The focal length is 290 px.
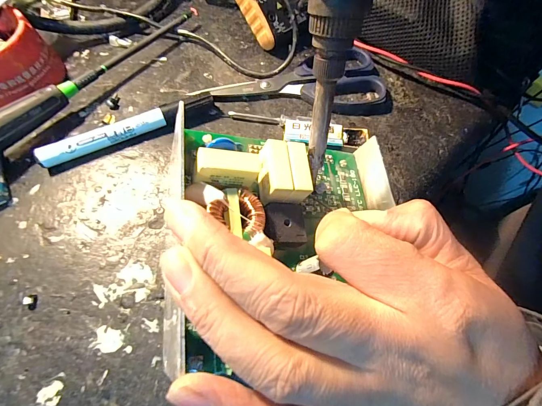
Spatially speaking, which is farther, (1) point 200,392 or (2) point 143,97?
(2) point 143,97

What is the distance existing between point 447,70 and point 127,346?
0.35 m

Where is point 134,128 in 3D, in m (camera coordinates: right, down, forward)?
(-0.109, -0.059, 0.235)

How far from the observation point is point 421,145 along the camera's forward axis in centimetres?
25.7

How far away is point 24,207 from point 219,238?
8.06 inches

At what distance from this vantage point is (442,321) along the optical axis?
0.294ft

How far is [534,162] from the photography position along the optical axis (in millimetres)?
671

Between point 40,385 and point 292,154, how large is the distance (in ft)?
0.62

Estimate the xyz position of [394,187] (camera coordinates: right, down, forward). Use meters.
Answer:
(0.101, -0.012, 0.238)

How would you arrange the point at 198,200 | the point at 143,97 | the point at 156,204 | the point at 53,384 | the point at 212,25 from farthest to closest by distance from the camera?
the point at 212,25, the point at 143,97, the point at 156,204, the point at 53,384, the point at 198,200

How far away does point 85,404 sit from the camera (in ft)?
0.53

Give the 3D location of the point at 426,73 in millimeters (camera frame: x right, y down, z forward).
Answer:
(149, -124, 281)

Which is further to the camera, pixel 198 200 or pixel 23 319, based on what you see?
pixel 23 319

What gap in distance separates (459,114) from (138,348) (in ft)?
1.07

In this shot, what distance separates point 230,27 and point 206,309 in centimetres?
32.7

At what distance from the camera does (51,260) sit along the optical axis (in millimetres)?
194

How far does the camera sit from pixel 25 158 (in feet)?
0.76

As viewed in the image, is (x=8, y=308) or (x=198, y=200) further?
(x=8, y=308)

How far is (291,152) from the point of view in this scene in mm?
139

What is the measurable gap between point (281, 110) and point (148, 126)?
0.380 feet

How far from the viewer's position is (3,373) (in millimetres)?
165

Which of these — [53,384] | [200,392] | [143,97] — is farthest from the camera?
[143,97]

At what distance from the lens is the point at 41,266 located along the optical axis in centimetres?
19.2
